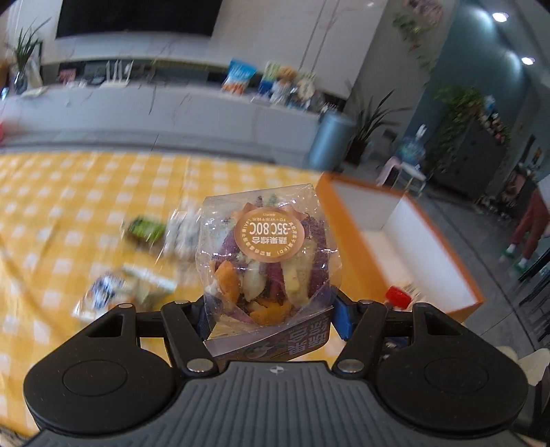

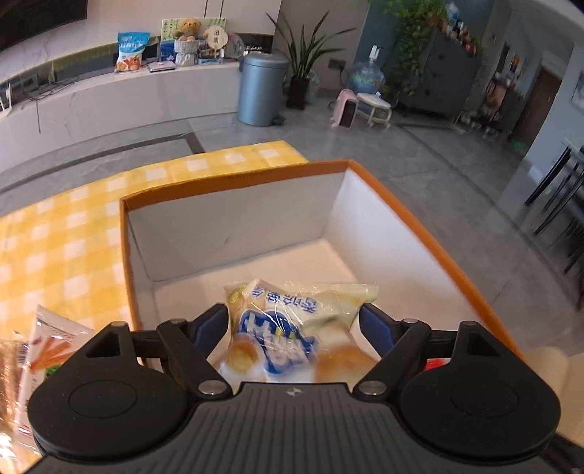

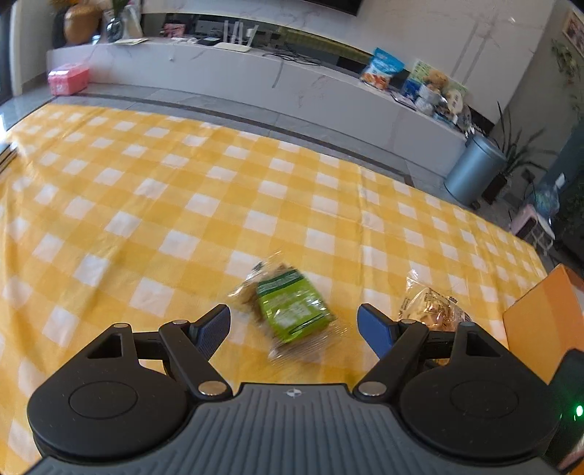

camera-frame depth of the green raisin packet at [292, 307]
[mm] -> About 186 mm from the camera.
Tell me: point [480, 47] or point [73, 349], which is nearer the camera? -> Point [73, 349] is closer to the camera.
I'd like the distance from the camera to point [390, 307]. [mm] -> The depth is 244 mm.
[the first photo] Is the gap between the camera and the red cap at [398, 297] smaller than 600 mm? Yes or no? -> Yes
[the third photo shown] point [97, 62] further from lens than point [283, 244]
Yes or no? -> Yes
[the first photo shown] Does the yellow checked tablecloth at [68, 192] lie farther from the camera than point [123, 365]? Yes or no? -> Yes
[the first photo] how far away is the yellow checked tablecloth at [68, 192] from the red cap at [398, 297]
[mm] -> 553 mm or so.
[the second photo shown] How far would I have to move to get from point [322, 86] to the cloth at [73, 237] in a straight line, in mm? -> Straight line: 2155 mm.
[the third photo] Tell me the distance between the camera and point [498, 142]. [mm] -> Approximately 1476 mm.
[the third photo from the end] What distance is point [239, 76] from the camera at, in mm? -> 1552 mm.
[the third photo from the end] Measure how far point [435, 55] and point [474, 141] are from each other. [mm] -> About 1030 mm apart.
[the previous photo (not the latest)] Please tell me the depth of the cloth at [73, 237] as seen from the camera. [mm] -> Depth: 245 mm.
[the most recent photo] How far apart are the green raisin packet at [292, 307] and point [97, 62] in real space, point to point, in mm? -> Roughly 2082 mm.
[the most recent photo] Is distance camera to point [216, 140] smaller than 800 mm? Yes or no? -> Yes
